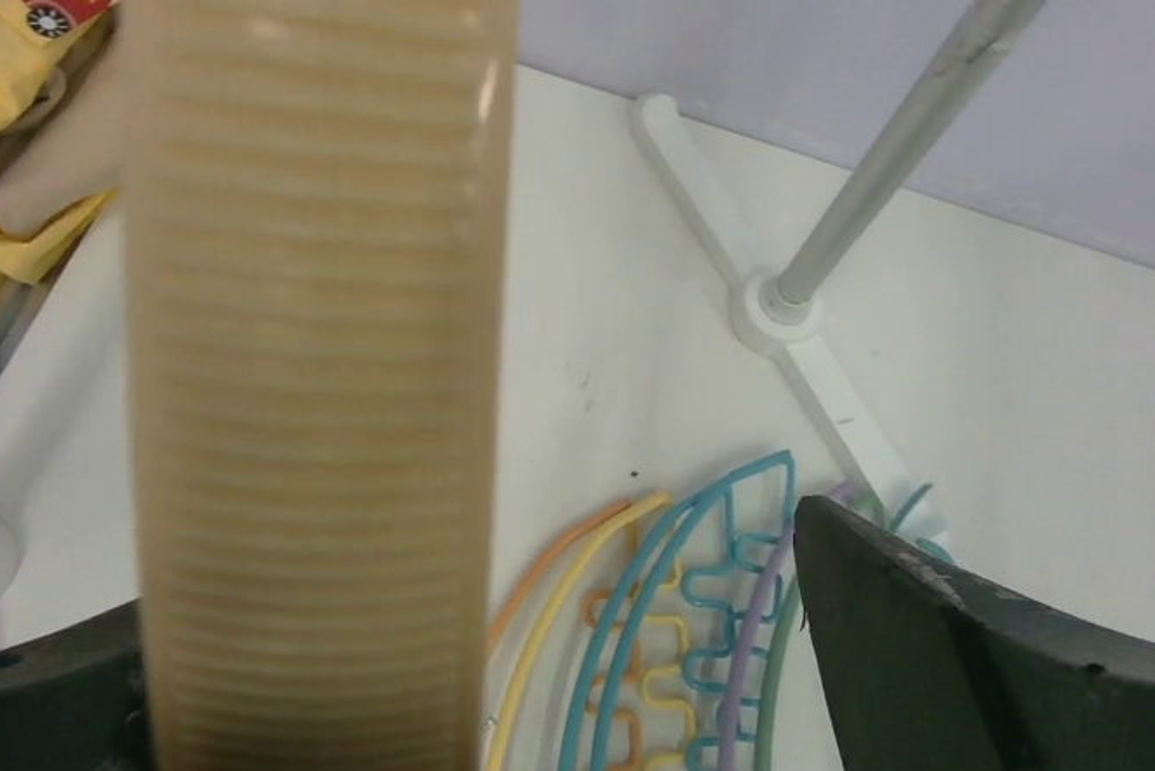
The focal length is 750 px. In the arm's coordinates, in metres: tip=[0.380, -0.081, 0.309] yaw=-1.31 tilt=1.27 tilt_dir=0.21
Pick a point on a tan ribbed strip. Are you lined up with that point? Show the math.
Tan ribbed strip: at (317, 401)
Where the gripper would land if lowered vertically: (497, 650)
Gap right in the image ≈ -0.033 m
Gap up in the image ≈ -0.016 m (as if seen from straight overhead; perspective puts the point's pixel above the landing spot)
Image right, in the arm's axes = (cos(yaw), sin(yaw)) = (cos(-1.31), sin(-1.31)) = (0.258, -0.966)
Image up, in the arm's axes = (-sin(yaw), cos(yaw)) = (0.966, 0.258)
Move = gap right × image right + gap up × image up = -0.033 × (0.258, -0.966) + (-0.016) × (0.966, 0.258) = (-0.024, 0.028) m
New position = tip + move = (0.380, -0.081) + (-0.024, 0.028) = (0.356, -0.053) m
Distance to move = √((-0.024)² + 0.028²) = 0.037 m
Lined up (within 0.02 m)? 0.037 ≥ 0.02, so no
